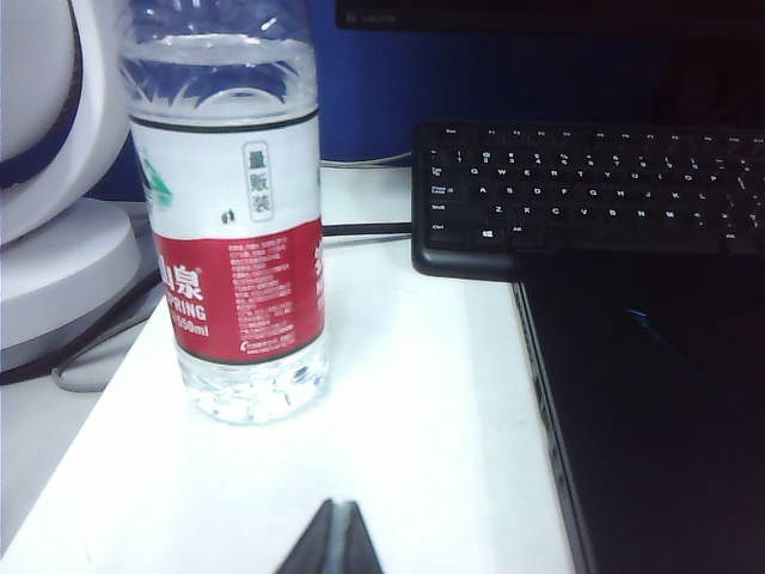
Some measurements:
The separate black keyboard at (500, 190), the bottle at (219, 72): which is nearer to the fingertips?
the bottle
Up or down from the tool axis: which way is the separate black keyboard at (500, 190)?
down
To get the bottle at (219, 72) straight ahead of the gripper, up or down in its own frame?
up
